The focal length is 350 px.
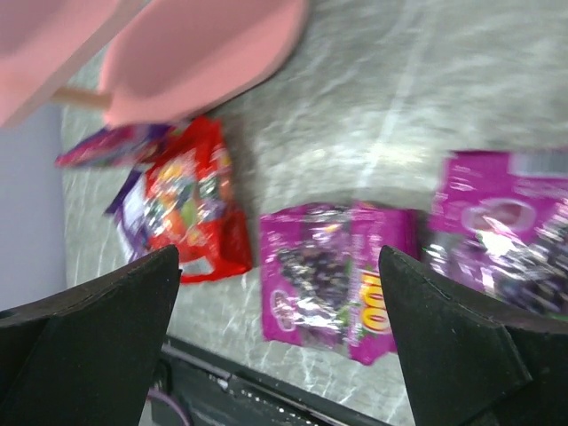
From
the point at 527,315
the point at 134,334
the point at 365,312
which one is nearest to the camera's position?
the point at 527,315

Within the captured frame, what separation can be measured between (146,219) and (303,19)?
1.064ft

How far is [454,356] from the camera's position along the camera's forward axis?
8.0cm

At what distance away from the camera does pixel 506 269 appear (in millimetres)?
239

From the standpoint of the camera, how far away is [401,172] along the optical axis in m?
0.33

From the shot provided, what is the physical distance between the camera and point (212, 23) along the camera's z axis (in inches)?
16.56

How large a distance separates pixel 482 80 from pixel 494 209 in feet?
0.40

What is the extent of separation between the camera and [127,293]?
102mm

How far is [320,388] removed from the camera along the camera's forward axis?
39.7 cm

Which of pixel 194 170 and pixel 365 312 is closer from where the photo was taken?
pixel 365 312

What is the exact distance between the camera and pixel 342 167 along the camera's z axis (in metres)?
0.37

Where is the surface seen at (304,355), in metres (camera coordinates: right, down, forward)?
(0.017, 0.169, 0.407)

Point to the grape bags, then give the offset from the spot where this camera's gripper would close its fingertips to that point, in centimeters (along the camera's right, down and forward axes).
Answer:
[333,280], offset (4.2, 4.1, 15.4)

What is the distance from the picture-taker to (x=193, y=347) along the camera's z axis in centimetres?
51.9

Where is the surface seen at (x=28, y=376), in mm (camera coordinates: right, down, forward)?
(-49, 31, 65)

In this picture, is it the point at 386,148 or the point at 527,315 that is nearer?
the point at 527,315

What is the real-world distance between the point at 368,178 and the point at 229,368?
1.075 feet

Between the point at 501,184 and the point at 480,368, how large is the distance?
0.669 ft
